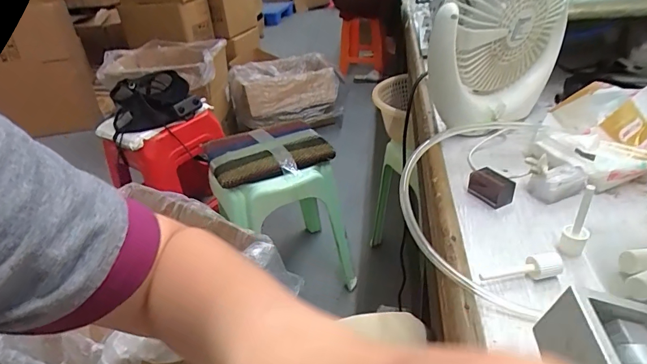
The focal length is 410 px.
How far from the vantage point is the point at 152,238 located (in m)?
0.253

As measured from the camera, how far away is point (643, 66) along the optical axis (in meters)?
0.674

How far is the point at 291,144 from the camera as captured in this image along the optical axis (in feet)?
3.544

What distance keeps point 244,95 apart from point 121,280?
6.388ft

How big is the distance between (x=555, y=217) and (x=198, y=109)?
114.9 cm

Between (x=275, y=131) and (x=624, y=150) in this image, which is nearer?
(x=624, y=150)

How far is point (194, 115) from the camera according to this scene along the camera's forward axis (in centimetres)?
131.6

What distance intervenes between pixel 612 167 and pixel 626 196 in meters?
0.031

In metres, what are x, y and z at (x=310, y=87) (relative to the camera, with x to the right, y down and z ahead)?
(-0.063, -0.467, 2.036)

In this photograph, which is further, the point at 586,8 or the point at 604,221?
the point at 586,8

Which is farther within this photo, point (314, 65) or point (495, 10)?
point (314, 65)

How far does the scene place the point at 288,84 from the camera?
2069mm

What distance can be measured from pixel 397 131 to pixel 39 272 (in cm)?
97.1

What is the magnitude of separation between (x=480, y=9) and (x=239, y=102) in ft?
5.934

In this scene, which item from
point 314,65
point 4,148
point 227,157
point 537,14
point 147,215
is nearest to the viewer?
point 4,148

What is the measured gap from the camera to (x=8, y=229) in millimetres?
187

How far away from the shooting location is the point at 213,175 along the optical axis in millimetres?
1054

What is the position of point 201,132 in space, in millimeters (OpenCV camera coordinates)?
(-383, -156, 1291)

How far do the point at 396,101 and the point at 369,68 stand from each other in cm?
166.1

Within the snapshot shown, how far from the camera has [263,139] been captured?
3.704 ft

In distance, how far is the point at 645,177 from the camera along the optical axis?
1.391 feet

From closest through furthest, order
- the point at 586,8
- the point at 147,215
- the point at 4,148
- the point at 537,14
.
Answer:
the point at 4,148, the point at 147,215, the point at 537,14, the point at 586,8

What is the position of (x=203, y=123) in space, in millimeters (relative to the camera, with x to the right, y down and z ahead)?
(-386, -189, 1326)
